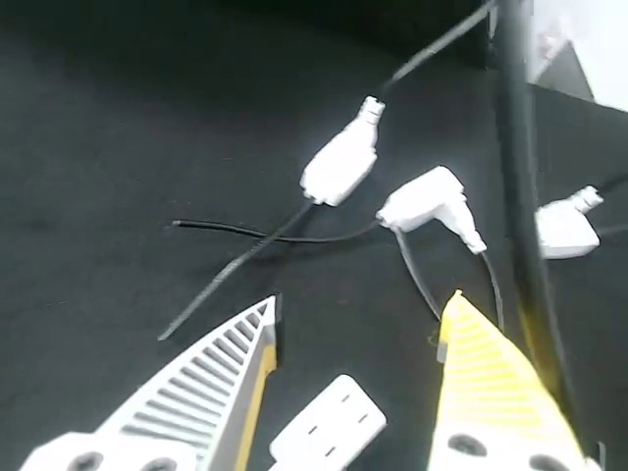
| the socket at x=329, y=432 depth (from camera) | 20.6 centimetres |
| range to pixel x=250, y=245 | 26.7 centimetres |
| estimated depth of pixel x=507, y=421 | 8.0 centimetres |
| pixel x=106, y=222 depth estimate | 25.5 centimetres |
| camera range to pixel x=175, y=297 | 24.0 centimetres |
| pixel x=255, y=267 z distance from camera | 26.0 centimetres |
